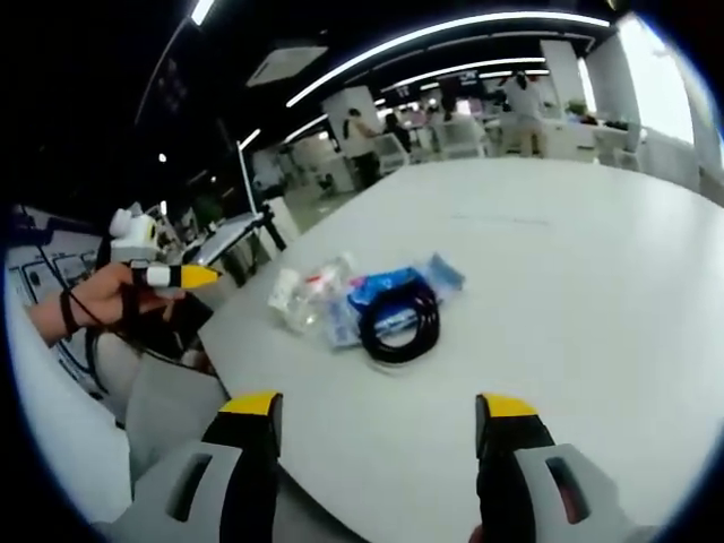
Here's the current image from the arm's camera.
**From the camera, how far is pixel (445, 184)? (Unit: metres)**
0.74 m

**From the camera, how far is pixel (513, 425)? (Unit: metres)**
0.06 m

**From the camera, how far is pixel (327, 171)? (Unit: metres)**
4.08 m

